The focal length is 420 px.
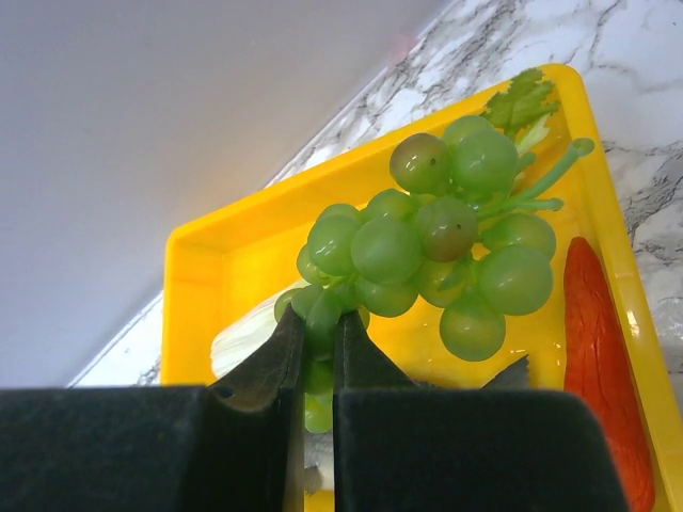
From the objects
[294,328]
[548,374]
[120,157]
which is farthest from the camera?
[120,157]

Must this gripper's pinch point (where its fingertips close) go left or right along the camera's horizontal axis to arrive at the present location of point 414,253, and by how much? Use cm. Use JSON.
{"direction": "right", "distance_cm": 2.6}

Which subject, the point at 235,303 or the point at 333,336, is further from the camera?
the point at 235,303

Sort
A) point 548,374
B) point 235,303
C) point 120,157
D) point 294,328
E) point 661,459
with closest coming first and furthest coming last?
point 294,328
point 661,459
point 548,374
point 120,157
point 235,303

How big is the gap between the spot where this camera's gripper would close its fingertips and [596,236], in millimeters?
142

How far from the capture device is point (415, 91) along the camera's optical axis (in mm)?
354

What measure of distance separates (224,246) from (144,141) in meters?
0.126

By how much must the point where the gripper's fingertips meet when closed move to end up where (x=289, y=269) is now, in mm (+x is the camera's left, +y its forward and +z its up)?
(45, 245, 9)

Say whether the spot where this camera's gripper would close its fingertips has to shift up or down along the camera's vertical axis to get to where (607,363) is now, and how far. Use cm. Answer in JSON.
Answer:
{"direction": "down", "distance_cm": 3.5}

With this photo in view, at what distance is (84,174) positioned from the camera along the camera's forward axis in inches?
14.03

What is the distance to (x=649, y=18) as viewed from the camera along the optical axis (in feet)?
0.859

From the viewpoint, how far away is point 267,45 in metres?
0.331

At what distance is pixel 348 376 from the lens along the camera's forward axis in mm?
84

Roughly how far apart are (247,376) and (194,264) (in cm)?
36.2

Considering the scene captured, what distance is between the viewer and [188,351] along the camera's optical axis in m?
0.397

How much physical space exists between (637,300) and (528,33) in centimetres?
22.1

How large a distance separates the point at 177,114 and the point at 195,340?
208mm

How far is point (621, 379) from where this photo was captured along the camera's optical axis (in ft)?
0.696

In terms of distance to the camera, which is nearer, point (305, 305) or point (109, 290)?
point (305, 305)

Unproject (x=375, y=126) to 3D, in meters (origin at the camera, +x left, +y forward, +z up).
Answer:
(-0.027, 0.373, 0.117)

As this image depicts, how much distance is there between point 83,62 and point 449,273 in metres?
0.302

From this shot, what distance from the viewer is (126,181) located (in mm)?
380

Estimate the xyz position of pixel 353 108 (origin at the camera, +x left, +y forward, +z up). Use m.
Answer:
(-0.009, 0.392, 0.141)

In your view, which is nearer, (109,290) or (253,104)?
(253,104)

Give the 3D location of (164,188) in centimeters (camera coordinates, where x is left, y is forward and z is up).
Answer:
(17.4, 40.4, 6.8)

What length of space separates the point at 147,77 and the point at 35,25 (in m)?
0.070

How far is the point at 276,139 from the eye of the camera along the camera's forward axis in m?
0.408
